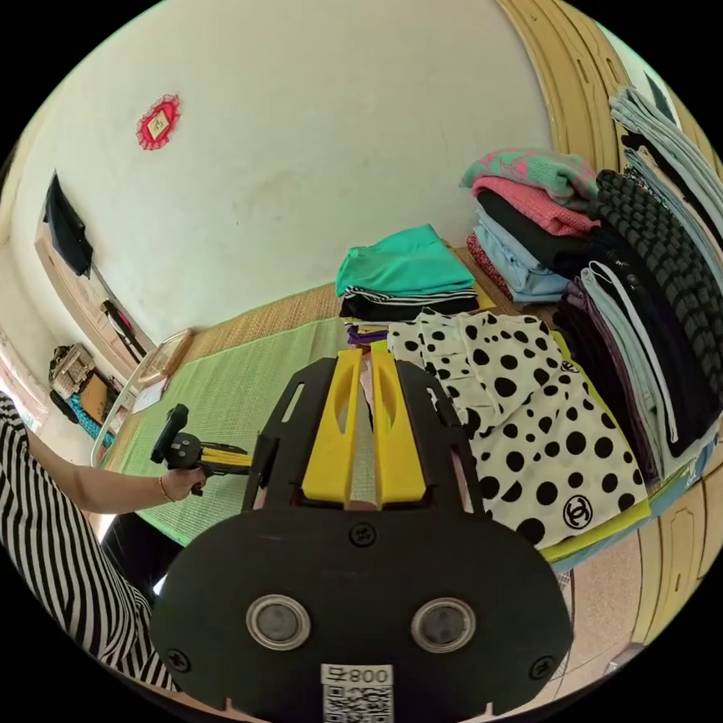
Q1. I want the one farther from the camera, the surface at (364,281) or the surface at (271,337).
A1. surface at (271,337)

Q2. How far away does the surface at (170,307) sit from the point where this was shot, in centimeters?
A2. 122.6

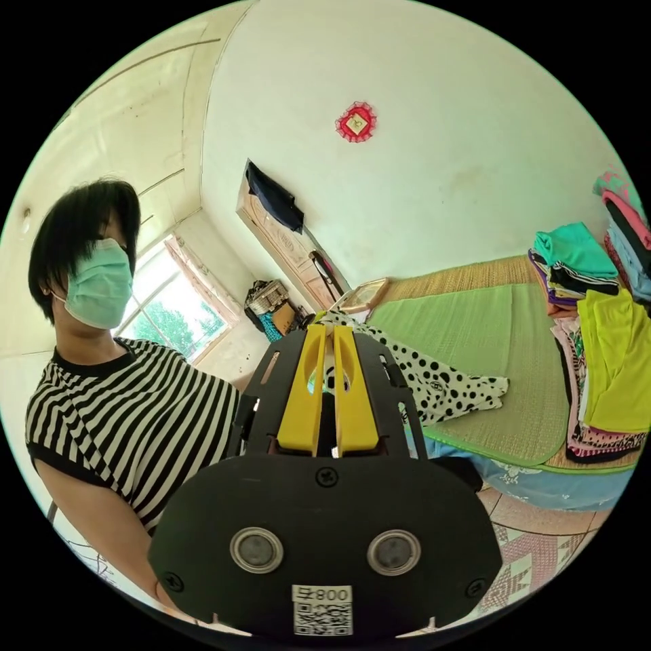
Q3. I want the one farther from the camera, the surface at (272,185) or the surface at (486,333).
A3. surface at (272,185)

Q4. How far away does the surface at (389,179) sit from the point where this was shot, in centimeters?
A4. 102.5

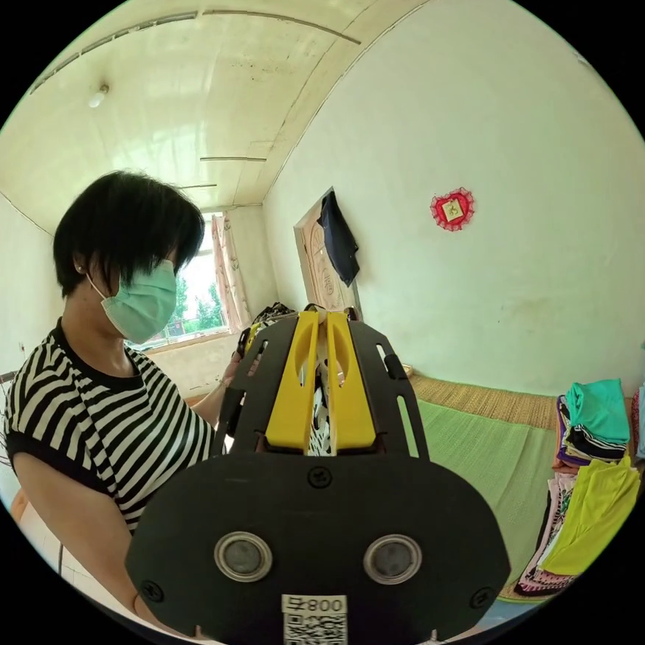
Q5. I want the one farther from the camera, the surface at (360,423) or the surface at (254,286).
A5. surface at (254,286)

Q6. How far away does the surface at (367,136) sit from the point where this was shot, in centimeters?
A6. 141.5

